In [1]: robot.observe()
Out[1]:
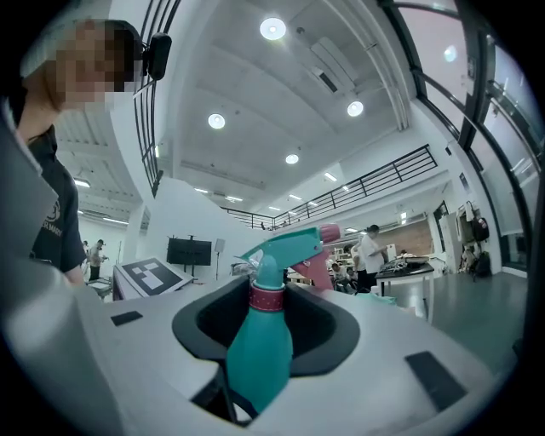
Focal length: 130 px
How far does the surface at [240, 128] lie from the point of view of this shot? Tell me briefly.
Somewhere near 3.356 metres.
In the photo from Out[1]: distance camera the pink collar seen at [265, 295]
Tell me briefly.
Maybe 0.093 metres.
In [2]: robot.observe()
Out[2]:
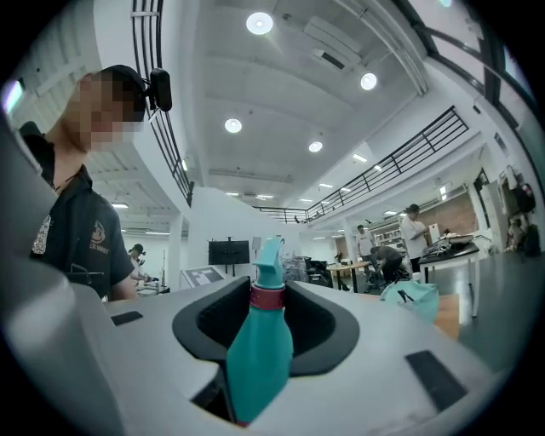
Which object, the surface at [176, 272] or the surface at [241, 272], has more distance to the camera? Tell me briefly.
Looks like the surface at [241, 272].
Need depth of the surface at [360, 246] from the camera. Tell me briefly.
2.726 metres from the camera.
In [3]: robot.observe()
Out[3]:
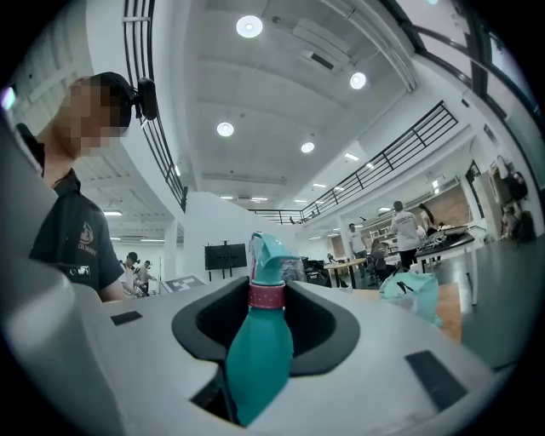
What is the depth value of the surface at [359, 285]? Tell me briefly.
Depth: 2.550 metres.
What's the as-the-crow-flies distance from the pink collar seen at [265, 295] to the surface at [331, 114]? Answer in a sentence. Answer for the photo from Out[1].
I get 4.619 metres.
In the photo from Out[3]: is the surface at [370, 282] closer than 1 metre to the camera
no
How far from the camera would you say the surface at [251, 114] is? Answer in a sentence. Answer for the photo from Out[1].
The surface at [251, 114] sits about 3.041 metres away.
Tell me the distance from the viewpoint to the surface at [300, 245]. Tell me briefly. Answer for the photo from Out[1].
Somewhere near 0.111 metres.
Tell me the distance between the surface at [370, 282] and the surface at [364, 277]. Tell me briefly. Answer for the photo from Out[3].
approx 0.425 metres
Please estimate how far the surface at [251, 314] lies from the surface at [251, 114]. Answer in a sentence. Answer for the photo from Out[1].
It comes to 4.186 metres.
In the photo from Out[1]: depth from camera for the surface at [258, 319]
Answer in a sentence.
I'd estimate 0.088 metres.
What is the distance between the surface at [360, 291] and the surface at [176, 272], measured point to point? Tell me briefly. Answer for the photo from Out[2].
Roughly 4.053 metres in a straight line.
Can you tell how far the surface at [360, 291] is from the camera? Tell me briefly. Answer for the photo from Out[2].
Maybe 2.368 metres.
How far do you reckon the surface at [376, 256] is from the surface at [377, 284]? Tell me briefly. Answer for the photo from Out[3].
Estimated: 0.873 metres.
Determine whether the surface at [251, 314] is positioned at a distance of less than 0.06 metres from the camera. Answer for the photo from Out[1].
no
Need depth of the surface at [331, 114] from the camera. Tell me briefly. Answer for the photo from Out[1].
Somewhere near 3.008 metres.
